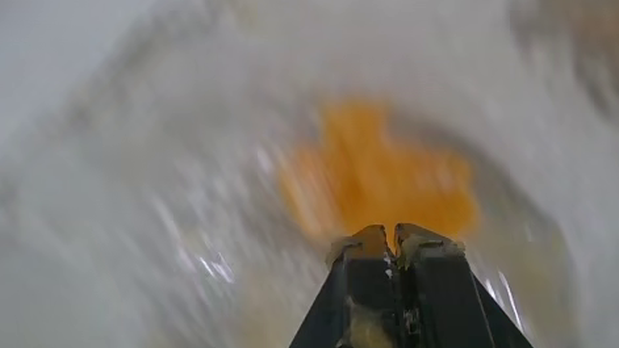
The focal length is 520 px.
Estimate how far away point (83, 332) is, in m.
0.17
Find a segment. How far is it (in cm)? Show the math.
Pixel: (373, 180)
Edge pixels: (277, 172), (473, 172)
Size in pixels = 473 - 277 = 196 px
Actual size ≈ 6.7 cm
Distance = focal length · actual size / size in pixels = 520 · 6.7 / 196 = 17.8 cm
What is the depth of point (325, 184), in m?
0.18
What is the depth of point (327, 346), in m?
0.07
